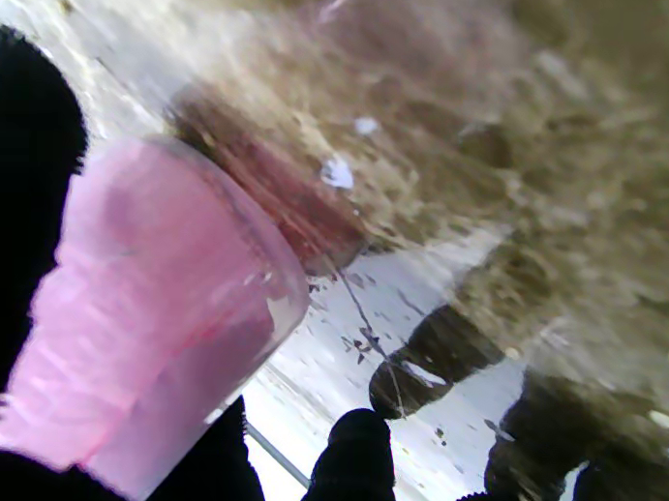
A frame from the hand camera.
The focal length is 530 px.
Q1. How far is the spot at pixel (312,182) from me, looking through this camera?
A1. I'd say 8.6 cm.

Q2. I'm trying to tell which is farther from the camera, the spot at pixel (365,317) or the spot at pixel (299,46).
A2. It's the spot at pixel (365,317).

Q3. Is the spot at pixel (506,196) less than 2 cm out from the lens? (Y/N)
A3. N

Q4. How far off is the spot at pixel (359,155) from whoever took this picture?
A4. The spot at pixel (359,155) sits about 7.1 cm away.

Q5. Distance of the spot at pixel (76,13) from the lens?
A5. It's 9.5 cm away.

